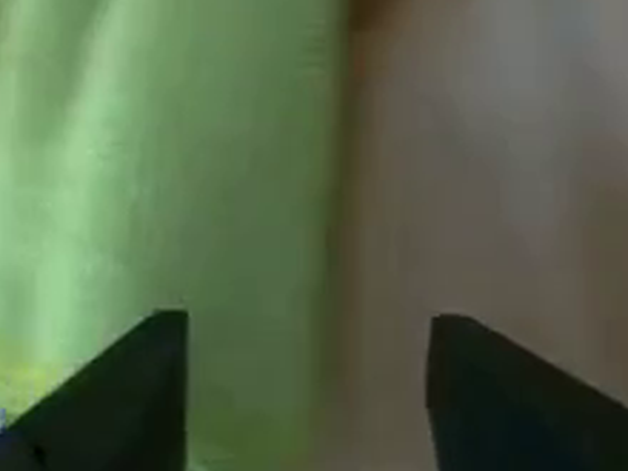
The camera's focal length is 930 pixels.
Find the distance between the spot at 478,81 and the camera. 5.5 inches
Measure the spot at 478,81 to the spot at 438,55, straight line. 0.3 inches
How much extra depth does the spot at 529,326 have over the spot at 161,415? 2.2 inches
Give me the range from the camera to the spot at 166,212. 5.0 inches
Depth to the spot at 335,224, please. 5.6 inches
